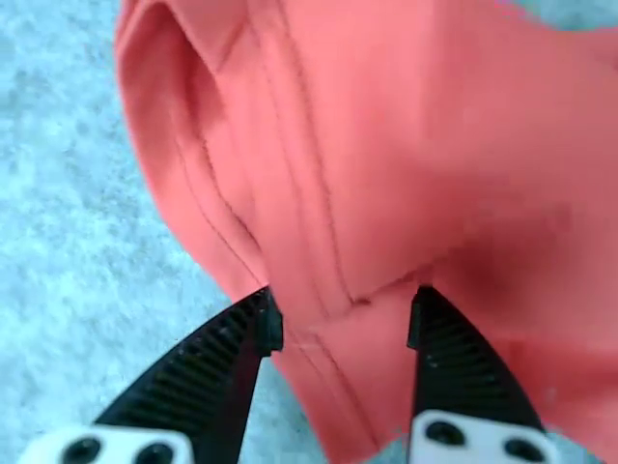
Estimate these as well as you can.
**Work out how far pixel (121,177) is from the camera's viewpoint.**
About 12.8 cm.

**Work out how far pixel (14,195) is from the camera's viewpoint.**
About 12.8 cm.

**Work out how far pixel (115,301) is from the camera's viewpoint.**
About 14.2 cm.

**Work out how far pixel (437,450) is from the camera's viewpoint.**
About 7.1 cm.

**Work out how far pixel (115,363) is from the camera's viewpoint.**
About 15.0 cm.

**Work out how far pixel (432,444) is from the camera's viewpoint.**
About 7.3 cm.

